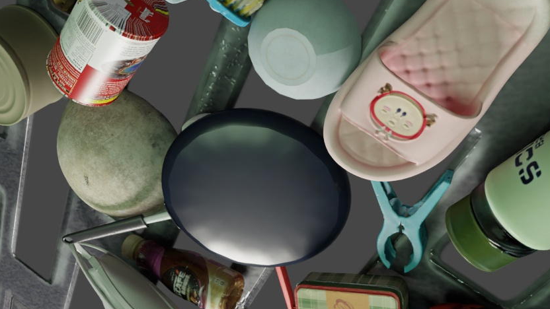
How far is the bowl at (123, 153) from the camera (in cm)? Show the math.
Opposite edges: (125, 89), (124, 217)
Real size ≈ 15.3 cm
Apparent size = √((125 − 124)² + (217 − 89)²) = 128 px
Focal length ≈ 610 px
Depth = focal length × real size / apparent size = 610 × 15.3 / 128 = 72.9 cm
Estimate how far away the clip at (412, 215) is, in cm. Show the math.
Opposite edges: (453, 170), (387, 268)
Real size ≈ 11.2 cm
Apparent size = √((453 − 387)² + (268 − 170)²) = 118 px
Depth = focal length × real size / apparent size = 610 × 11.2 / 118 = 57.9 cm
